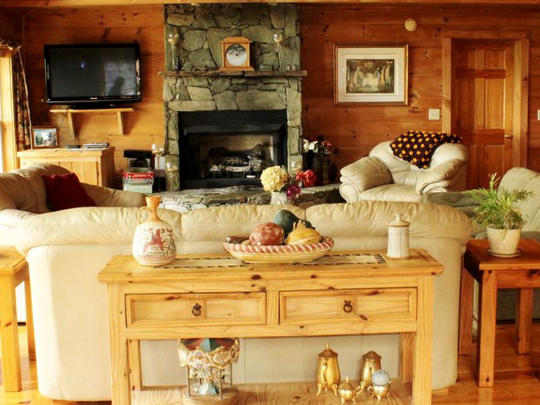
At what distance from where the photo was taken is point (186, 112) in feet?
26.3

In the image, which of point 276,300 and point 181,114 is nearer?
point 276,300

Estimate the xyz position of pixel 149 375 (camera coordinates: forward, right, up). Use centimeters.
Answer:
(322, -52, -75)

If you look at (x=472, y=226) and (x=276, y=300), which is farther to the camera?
(x=472, y=226)

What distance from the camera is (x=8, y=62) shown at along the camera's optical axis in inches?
302

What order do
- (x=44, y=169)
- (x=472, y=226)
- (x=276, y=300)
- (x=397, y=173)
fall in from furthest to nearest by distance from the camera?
(x=397, y=173)
(x=44, y=169)
(x=472, y=226)
(x=276, y=300)

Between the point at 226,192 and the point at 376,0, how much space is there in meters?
2.50

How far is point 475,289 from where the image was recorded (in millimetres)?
4371

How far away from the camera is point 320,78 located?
8.32 m

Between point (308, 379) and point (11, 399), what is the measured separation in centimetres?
138

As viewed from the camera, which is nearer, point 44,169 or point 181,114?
point 44,169

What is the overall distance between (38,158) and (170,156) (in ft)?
4.44

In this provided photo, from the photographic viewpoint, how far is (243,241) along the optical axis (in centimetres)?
295

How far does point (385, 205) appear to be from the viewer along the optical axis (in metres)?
3.13

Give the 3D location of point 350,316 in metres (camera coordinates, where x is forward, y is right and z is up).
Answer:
(2.80, 0.31, -0.44)

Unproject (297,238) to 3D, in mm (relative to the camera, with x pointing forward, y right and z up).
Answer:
(2865, 108, -142)

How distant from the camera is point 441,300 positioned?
3.20 metres

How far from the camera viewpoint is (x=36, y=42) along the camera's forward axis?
8.20m

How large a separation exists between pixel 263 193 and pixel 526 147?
127 inches

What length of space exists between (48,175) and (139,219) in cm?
238

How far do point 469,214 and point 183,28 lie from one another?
375 cm

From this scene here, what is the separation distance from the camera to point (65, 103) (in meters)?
8.07

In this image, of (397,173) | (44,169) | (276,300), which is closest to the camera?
(276,300)
